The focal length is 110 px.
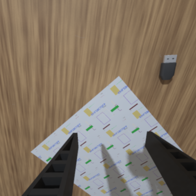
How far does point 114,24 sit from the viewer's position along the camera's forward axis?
137 mm

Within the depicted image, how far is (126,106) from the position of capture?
17.5cm

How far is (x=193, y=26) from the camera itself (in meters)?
0.141

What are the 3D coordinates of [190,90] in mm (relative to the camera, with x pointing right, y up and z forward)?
(131, 11, 169)

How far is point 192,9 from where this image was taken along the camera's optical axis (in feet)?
0.442

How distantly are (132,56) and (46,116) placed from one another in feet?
0.516

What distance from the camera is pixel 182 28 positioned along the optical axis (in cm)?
14.1

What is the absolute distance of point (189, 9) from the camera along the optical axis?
0.441ft

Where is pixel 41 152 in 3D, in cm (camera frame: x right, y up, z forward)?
(-10.8, -10.4, 20.4)

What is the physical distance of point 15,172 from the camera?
0.221 metres

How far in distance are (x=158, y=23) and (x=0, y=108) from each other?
0.256 metres

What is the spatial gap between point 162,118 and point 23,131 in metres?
0.235

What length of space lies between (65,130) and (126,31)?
0.565 ft

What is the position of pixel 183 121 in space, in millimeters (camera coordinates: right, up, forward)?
(135, -38, 187)

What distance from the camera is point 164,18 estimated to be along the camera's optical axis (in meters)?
0.137

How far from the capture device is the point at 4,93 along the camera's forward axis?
6.38 inches

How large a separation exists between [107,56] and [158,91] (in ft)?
0.293

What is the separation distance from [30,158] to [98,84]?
0.197 m
